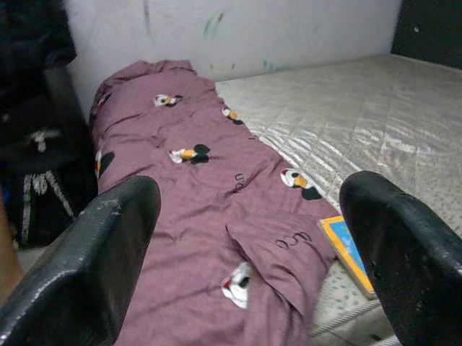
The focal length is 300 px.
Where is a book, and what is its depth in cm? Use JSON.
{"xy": [334, 227], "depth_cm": 55.6}
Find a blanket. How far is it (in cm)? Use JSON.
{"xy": [262, 244], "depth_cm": 45.5}
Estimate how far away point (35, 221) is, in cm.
105.7
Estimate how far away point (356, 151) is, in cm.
83.5
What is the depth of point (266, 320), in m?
0.372
